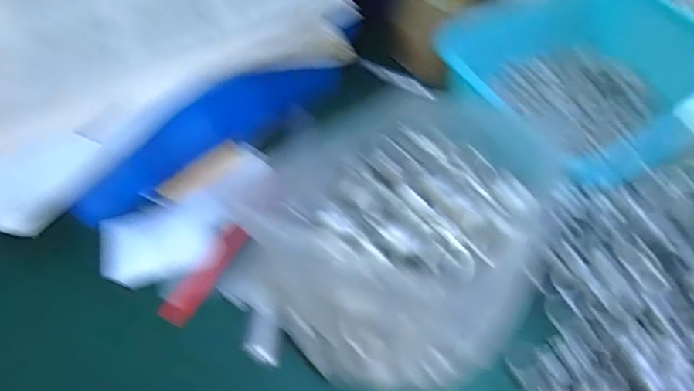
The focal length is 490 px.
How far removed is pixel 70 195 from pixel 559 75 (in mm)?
479

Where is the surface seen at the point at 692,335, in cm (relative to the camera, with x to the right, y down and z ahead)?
(23.9, 9.7, 33.9)

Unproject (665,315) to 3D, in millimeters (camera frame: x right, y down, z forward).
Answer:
(231, 87, 355)

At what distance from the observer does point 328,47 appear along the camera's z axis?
0.386 m

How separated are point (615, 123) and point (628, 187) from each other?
10.2cm

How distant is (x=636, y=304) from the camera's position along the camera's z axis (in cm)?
36.8

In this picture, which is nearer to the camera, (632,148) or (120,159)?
(120,159)

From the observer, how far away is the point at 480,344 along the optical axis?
0.996 ft

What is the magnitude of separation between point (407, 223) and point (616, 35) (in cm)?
41.9

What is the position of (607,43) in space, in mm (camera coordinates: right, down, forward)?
(294, -171, 553)

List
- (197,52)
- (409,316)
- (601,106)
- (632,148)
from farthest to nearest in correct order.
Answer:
(601,106) > (632,148) > (197,52) > (409,316)

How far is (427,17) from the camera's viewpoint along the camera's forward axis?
0.477 meters

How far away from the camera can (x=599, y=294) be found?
37.4cm

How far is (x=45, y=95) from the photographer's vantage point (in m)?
0.350

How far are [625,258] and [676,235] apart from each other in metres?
0.052

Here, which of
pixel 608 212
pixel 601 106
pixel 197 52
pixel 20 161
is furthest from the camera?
pixel 601 106

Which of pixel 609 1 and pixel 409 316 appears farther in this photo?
pixel 609 1

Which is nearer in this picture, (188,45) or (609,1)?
(188,45)

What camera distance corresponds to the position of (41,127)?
13.14 inches

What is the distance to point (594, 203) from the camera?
16.37 inches

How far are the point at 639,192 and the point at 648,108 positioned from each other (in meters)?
0.139

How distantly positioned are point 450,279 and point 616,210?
0.687 ft

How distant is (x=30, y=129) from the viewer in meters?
0.333
